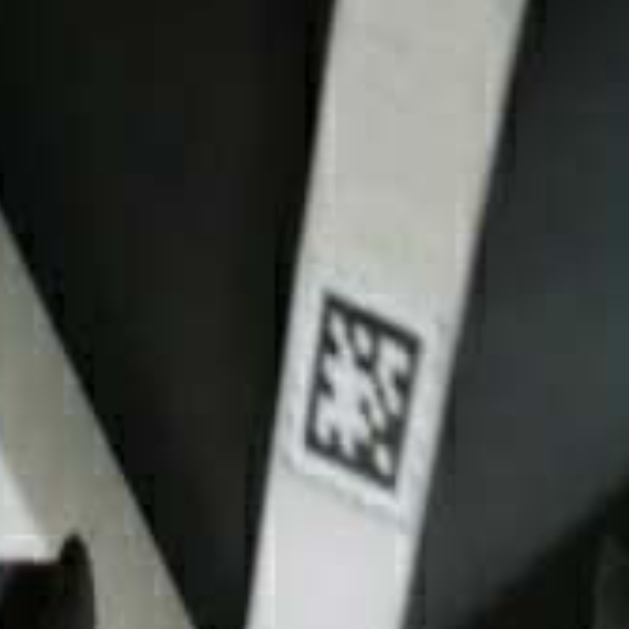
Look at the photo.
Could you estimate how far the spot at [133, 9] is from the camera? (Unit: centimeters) 13.4
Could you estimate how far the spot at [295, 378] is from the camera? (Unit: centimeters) 11.8
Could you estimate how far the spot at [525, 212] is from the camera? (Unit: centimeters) 13.6
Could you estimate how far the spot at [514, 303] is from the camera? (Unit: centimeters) 14.0
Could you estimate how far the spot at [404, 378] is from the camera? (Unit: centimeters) 11.5
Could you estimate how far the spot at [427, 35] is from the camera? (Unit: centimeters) 10.2
